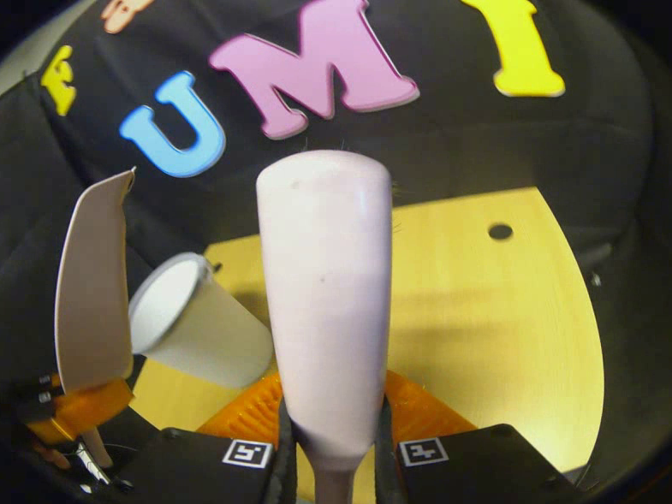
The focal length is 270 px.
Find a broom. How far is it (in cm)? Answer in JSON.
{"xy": [326, 287], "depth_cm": 7.5}
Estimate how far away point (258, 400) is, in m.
0.101
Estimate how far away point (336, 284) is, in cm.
7.5
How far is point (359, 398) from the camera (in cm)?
8.6
